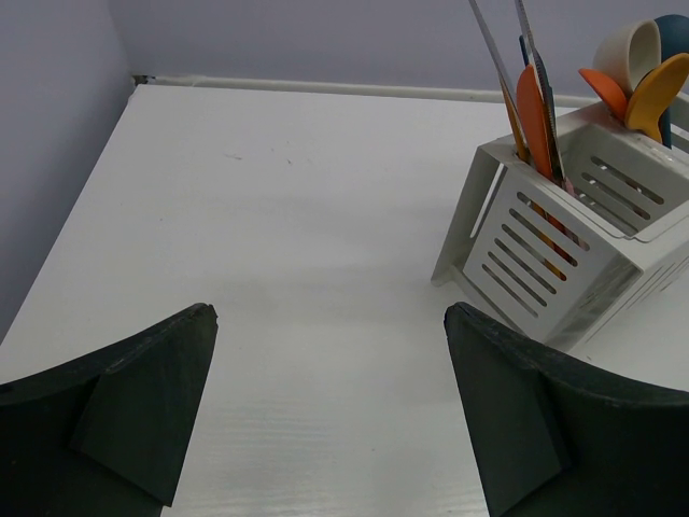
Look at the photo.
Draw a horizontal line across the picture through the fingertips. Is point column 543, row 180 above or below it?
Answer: above
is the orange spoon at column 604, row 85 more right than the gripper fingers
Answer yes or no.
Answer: yes
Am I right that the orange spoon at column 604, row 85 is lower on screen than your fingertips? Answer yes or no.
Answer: no
